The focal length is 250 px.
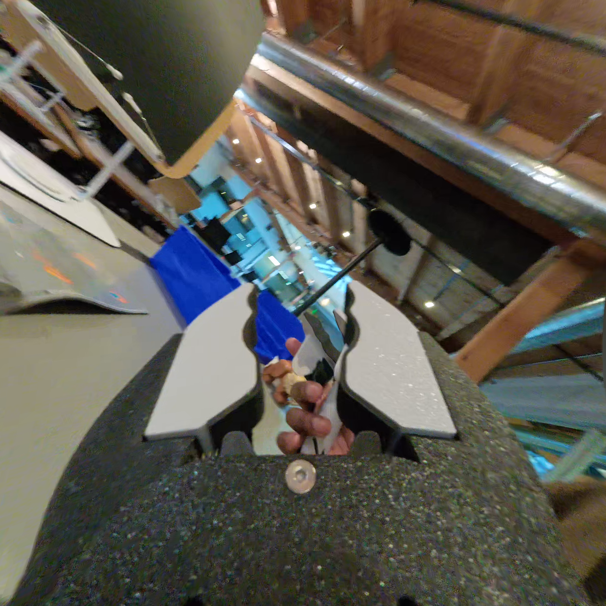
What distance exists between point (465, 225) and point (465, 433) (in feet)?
8.65

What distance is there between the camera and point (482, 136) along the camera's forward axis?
1.75 meters

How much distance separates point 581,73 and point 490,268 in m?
1.32

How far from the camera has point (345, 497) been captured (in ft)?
0.15

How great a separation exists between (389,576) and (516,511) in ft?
0.10

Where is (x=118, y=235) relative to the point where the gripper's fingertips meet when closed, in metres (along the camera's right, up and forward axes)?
(-0.357, 0.121, 0.349)

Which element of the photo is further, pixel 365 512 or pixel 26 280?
pixel 26 280

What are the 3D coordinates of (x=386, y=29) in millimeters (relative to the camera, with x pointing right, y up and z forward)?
(762, 2500, 2322)

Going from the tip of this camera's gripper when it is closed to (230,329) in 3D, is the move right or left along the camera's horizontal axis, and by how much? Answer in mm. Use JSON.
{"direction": "left", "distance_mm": 26}

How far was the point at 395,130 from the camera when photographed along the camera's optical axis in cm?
213.1

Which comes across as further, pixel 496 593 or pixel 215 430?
pixel 215 430

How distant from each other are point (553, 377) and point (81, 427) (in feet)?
15.99

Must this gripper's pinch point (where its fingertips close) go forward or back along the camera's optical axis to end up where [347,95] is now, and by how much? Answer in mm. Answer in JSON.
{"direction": "forward", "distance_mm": 2138}

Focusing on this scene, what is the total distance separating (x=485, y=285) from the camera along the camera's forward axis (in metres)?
3.79

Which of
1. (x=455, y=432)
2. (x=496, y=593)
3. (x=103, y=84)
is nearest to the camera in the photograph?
(x=496, y=593)

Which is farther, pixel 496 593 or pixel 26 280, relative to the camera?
pixel 26 280

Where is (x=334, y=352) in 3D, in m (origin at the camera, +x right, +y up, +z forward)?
(0.038, -0.060, 0.312)

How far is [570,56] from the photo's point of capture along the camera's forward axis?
1.65 metres

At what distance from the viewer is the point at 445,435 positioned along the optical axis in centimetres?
6.1

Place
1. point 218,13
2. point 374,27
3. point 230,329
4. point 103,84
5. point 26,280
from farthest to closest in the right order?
1. point 374,27
2. point 218,13
3. point 103,84
4. point 26,280
5. point 230,329

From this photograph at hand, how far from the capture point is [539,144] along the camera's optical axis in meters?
2.06

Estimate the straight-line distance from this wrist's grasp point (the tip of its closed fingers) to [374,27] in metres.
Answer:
3.26

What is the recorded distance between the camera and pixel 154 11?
1.270ft

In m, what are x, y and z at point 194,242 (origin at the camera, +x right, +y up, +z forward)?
(-0.216, 0.120, 0.508)

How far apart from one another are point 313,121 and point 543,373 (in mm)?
4551

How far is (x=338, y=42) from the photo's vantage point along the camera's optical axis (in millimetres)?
2901

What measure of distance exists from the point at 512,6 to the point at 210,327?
98.03 inches
